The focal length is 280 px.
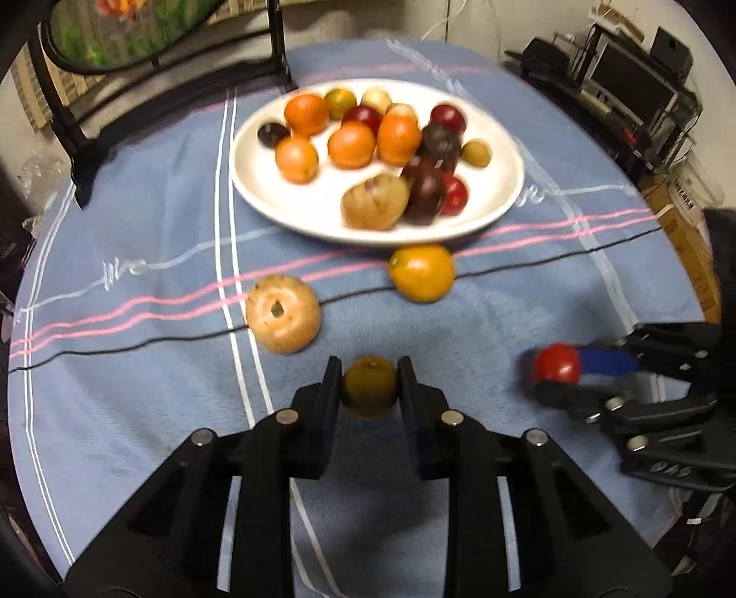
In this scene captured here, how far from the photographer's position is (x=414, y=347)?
169 mm

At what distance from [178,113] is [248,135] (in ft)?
0.719

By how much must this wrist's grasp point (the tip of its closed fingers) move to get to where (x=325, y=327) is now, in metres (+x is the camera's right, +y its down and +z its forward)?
(-0.026, -0.013, 0.042)

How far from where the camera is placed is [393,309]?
179 mm

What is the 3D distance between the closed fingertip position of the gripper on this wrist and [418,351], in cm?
4.9

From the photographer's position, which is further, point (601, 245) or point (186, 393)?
point (601, 245)

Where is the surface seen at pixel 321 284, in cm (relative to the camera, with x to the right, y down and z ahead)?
(-3.0, -0.5, 18.4)

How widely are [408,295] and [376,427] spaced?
0.266 feet

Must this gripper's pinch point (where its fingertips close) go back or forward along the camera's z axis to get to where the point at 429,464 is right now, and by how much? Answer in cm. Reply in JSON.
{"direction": "back", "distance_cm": 6.4}

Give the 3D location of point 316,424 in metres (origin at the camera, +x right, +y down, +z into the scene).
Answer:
(-0.016, 0.041, 0.080)

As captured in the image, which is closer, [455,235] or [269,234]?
[455,235]

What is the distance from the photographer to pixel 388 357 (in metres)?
0.166

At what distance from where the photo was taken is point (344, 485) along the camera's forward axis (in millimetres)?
130

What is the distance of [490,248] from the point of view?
0.201m

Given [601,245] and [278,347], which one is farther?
[601,245]

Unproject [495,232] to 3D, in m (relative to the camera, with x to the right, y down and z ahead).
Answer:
(0.102, -0.047, 0.207)

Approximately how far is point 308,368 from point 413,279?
0.081m

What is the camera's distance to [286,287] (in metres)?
0.154

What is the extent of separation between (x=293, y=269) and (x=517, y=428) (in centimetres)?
18.3

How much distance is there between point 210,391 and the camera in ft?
0.489

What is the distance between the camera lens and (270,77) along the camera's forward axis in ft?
0.993

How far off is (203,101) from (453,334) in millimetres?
439

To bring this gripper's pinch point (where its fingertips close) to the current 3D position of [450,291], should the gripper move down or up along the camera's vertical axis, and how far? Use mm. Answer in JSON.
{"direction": "up", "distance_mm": 35}

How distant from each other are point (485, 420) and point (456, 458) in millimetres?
102

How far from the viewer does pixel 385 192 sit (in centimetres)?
15.6
